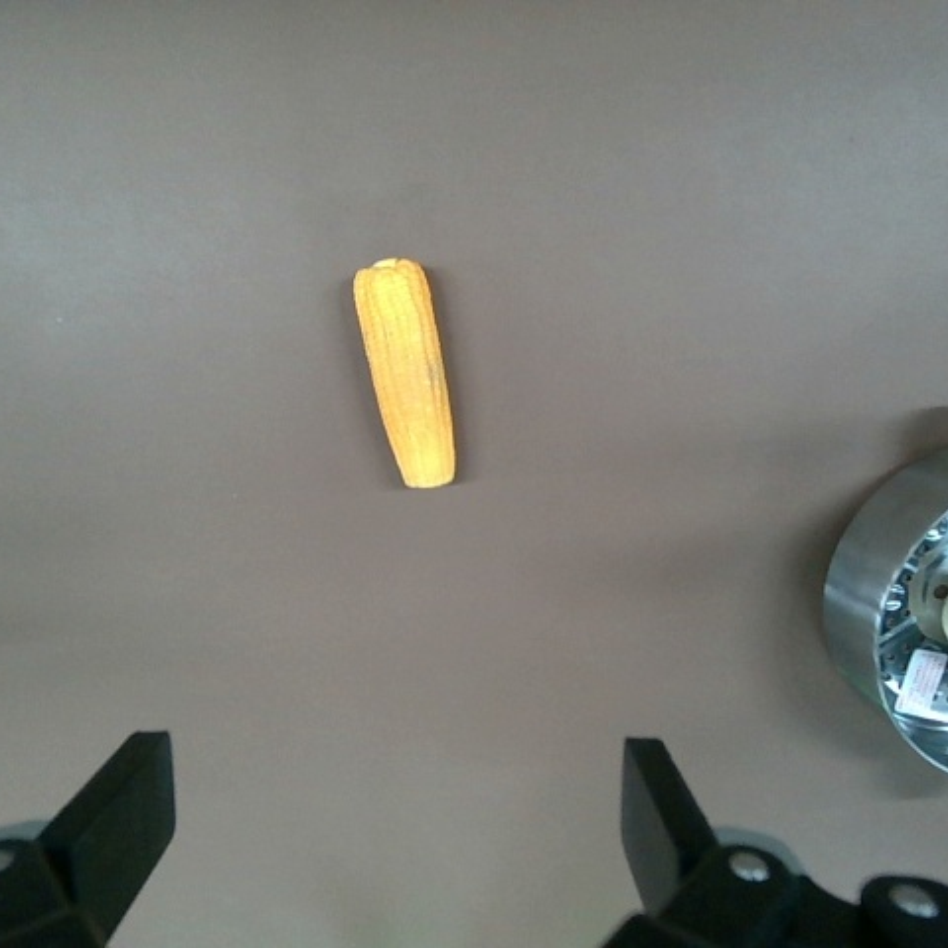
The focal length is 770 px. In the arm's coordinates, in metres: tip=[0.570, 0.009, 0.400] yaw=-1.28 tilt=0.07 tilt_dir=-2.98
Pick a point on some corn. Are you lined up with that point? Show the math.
Corn: at (392, 291)
Spot straight below the gripper: (438, 463)
Error right in the picture ≈ -0.028 m
Error up in the picture ≈ 0.116 m
Picture right, in the arm's axes = (cos(yaw), sin(yaw)) = (cos(-1.28), sin(-1.28)) = (0.287, -0.958)
Picture up, in the arm's axes = (-sin(yaw), cos(yaw)) = (0.958, 0.287)
Move = error right × picture right + error up × picture up = -0.028 × (0.287, -0.958) + 0.116 × (0.958, 0.287) = (0.103, 0.060) m
Goal = tip + move = (0.570, 0.009) + (0.103, 0.060) = (0.673, 0.069) m
Length of the move = √(0.103² + 0.060²) = 0.119 m
Lined up (within 0.02 m)? 0.119 ≥ 0.02, so no
